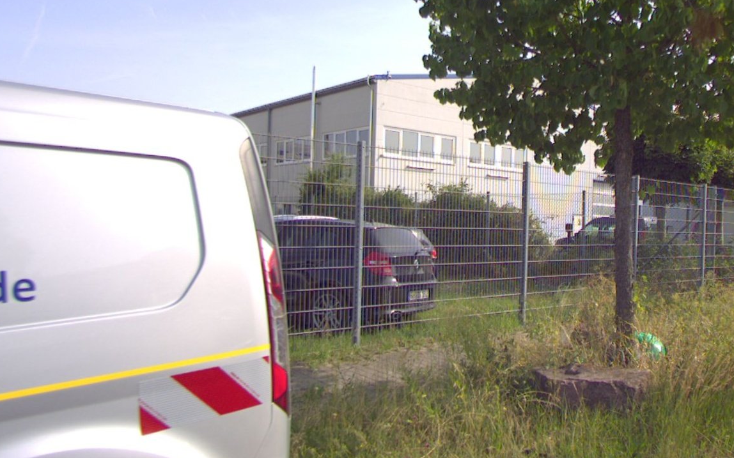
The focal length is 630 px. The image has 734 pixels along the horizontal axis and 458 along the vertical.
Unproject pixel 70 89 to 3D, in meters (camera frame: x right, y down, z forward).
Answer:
(-0.79, -0.36, 1.83)

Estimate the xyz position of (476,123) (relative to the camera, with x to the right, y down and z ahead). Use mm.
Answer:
(1013, -930, 5748)

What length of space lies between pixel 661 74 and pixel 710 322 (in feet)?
8.41

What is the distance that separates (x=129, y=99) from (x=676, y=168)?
13.0m

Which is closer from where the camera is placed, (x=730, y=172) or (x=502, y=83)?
(x=502, y=83)

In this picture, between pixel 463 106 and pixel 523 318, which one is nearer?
pixel 463 106

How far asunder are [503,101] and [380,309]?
2.74 meters

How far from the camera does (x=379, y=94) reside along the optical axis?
88.4ft

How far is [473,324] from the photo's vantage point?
25.4ft

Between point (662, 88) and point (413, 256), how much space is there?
12.4 ft

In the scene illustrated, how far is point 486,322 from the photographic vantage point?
308 inches

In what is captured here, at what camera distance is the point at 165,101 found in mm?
2211

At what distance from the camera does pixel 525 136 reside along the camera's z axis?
15.7 feet

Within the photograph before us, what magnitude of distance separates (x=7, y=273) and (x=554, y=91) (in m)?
3.85

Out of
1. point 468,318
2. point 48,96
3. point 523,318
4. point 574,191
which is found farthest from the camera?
point 574,191

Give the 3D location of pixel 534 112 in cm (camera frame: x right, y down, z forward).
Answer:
(128, -85, 471)

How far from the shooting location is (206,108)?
224cm

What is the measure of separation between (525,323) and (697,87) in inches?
168

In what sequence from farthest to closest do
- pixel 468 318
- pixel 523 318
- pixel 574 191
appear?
pixel 574 191 → pixel 468 318 → pixel 523 318

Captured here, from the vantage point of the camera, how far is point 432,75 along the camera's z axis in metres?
4.83

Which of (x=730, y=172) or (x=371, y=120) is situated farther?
(x=371, y=120)

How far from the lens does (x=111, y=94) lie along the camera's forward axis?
2.19 meters

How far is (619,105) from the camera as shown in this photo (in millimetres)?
4665
